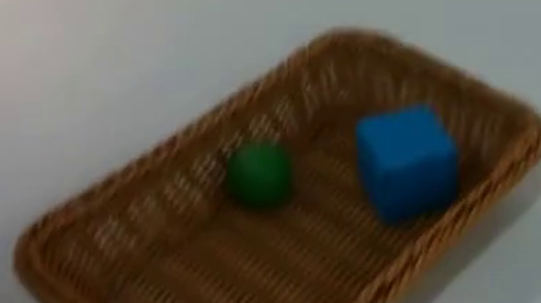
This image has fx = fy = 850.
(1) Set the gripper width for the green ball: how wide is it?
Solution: 4.0 cm.
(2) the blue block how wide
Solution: 6.4 cm.
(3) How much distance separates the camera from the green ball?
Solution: 53.8 cm.
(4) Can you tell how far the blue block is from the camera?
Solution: 51.7 cm.
